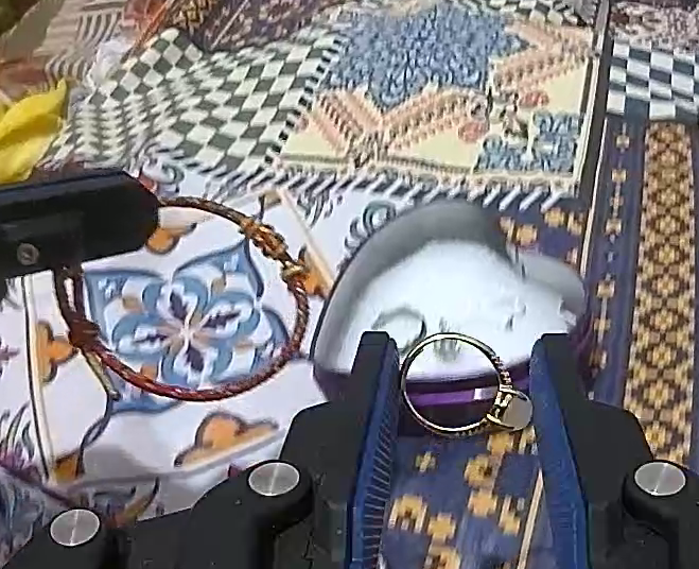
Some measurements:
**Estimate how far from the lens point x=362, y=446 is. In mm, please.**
91 mm

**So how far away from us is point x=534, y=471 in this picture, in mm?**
207 mm

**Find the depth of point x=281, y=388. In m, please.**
0.264 m

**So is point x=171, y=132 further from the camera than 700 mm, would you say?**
no

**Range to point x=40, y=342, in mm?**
272 mm

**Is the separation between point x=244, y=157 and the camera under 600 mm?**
yes

